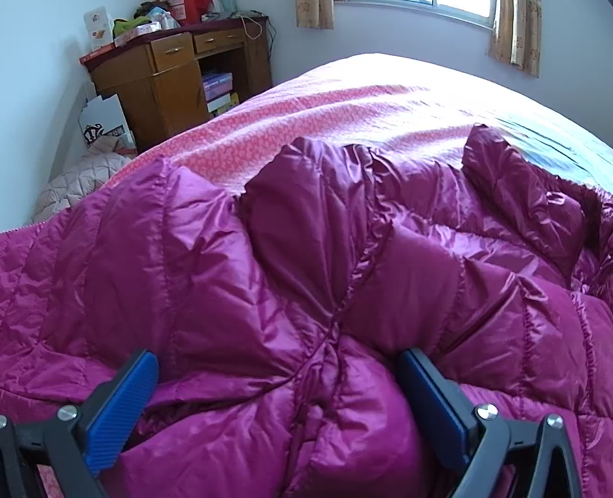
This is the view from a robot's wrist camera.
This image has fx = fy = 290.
Operator: Compute the norm of the vector from the pink bedspread at pixel <329, 106> to the cluttered wooden desk at pixel <171, 73>. (in centimetres) Tell me briefly.
Robot: 120.2 centimetres or so.
Operator: How much farther off is the cluttered wooden desk at pixel <171, 73> than the pink bedspread at pixel <329, 106>, in centimetres? Tell me briefly.
Robot: It's 75.6 centimetres farther away.
Operator: Please report the distance between the lens and the magenta puffer jacket at pixel <329, 279>. (in centimetres) Tell me briefly.
Robot: Maybe 11.0 centimetres.
Operator: How far does the camera sit from pixel <338, 76>, in centimetres? Tell me briefly.
Robot: 50.6 centimetres, roughly.
